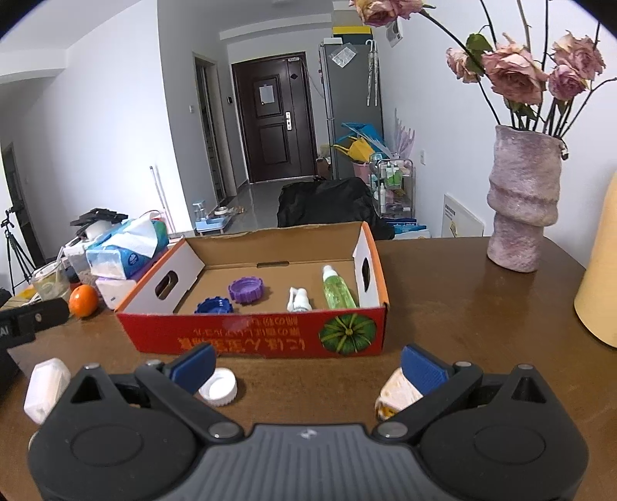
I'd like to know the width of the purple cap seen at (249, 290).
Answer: About 2.1 inches
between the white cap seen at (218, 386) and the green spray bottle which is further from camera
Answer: The green spray bottle
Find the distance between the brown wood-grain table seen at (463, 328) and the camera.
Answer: About 12.7 inches
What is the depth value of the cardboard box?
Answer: About 11.8 inches
